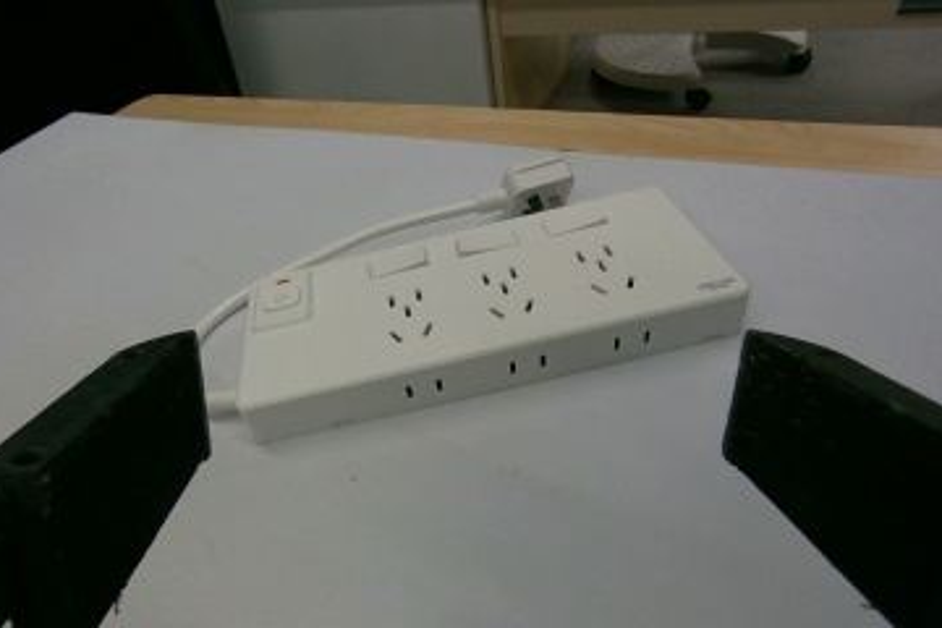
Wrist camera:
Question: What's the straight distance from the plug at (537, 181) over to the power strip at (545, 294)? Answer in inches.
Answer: 3 inches.

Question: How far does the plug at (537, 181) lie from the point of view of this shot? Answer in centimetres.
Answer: 30 centimetres.

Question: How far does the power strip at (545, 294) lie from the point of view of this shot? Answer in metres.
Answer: 0.24 metres.

